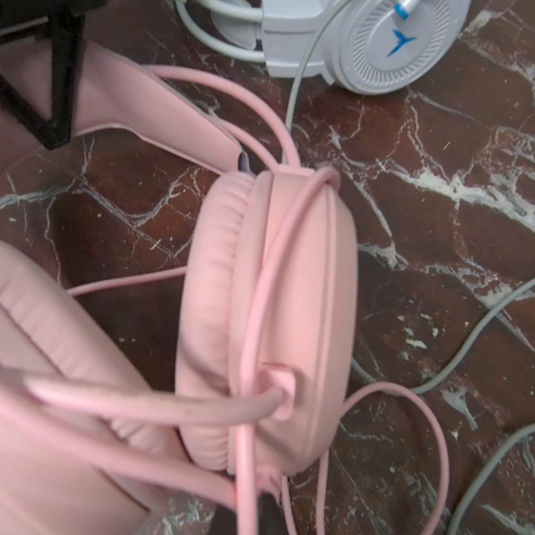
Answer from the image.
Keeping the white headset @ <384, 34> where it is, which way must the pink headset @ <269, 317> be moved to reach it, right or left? right
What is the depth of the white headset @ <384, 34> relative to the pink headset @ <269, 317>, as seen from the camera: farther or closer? farther
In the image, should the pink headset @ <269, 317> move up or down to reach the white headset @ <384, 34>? up
